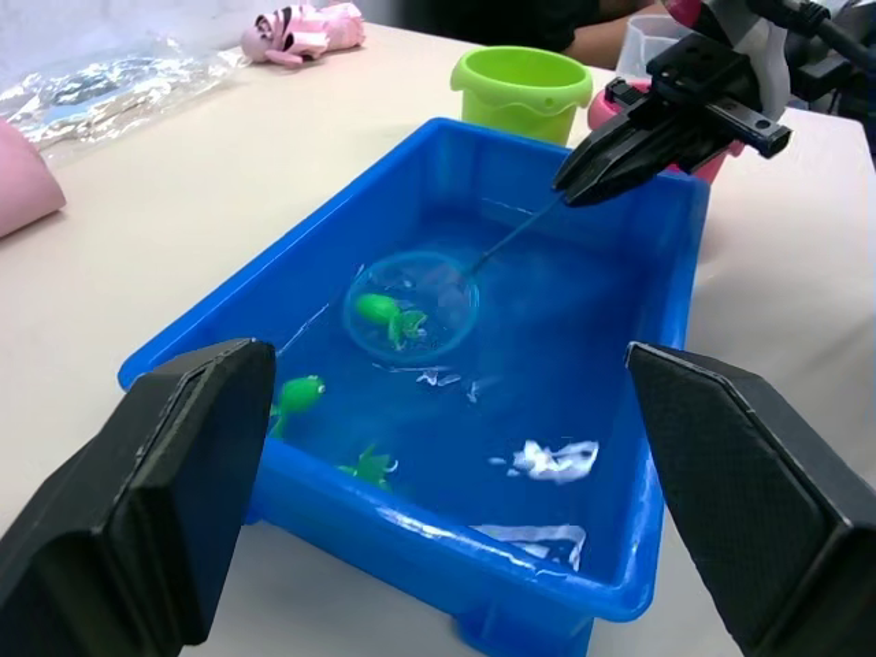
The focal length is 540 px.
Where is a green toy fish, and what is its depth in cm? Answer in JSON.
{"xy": [378, 308], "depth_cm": 29.6}
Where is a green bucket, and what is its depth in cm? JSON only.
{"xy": [527, 92], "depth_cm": 37.4}
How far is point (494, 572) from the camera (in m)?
0.155
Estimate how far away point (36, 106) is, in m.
0.577
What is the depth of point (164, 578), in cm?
6.2
